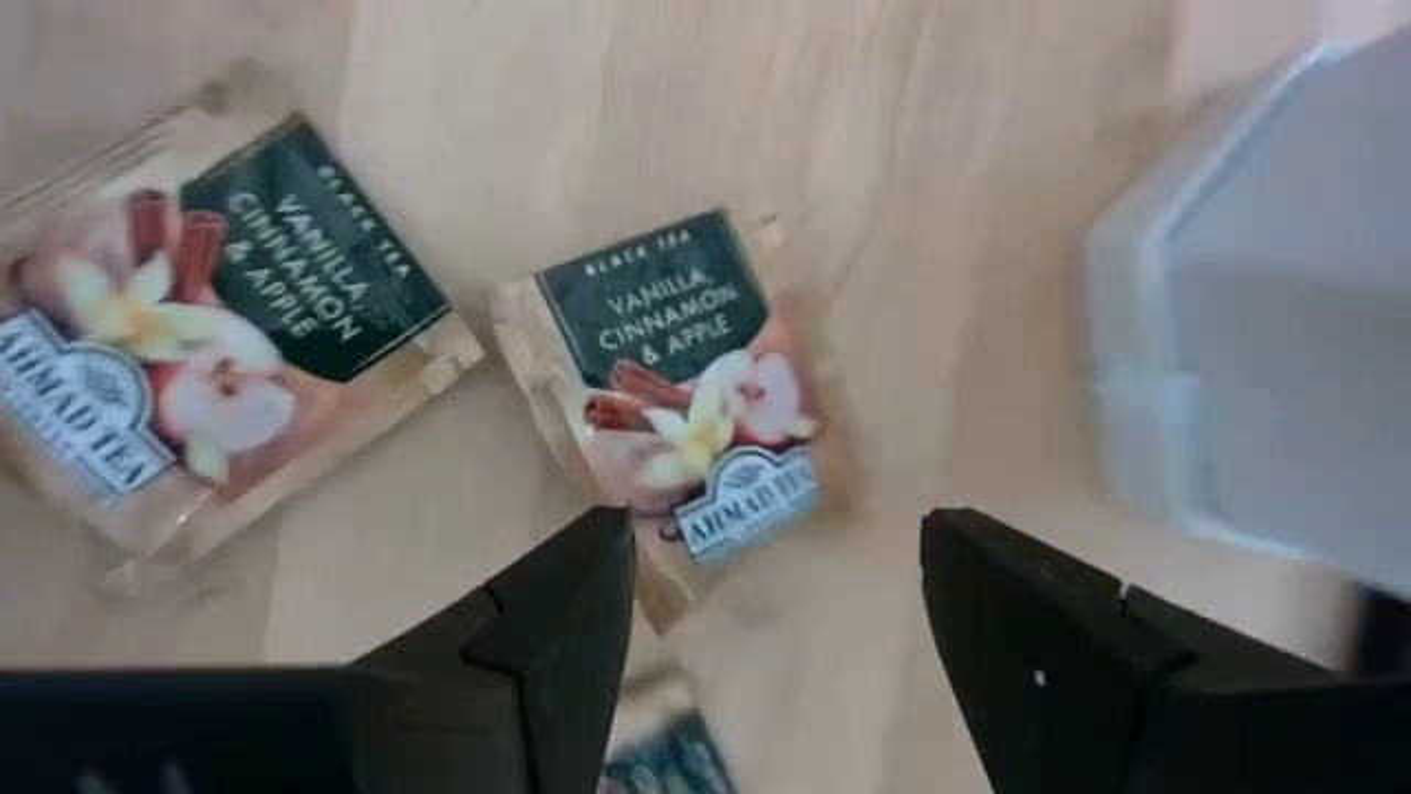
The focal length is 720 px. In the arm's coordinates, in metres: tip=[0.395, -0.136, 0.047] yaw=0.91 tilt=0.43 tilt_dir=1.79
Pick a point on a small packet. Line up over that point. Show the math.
Small packet: at (232, 329)
Where the gripper would land: (701, 481)
Error right in the image ~ -0.086 m
Error up in the image ~ 0.029 m
Image right, in the arm's axes = (cos(yaw), sin(yaw)) = (cos(0.91), sin(0.91)) = (0.614, 0.790)
Image up, in the arm's axes = (-sin(yaw), cos(yaw)) = (-0.790, 0.614)
Move = error right * image right + error up * image up = -0.086 * (0.614, 0.790) + 0.029 * (-0.790, 0.614) = (-0.076, -0.050) m
New position = tip + move = (0.395, -0.136) + (-0.076, -0.050) = (0.319, -0.186) m
Distance to move = sqrt((-0.076)**2 + (-0.050)**2) = 0.091 m
Lined up before the move (within 0.02 m)? 0.091 >= 0.02, so no
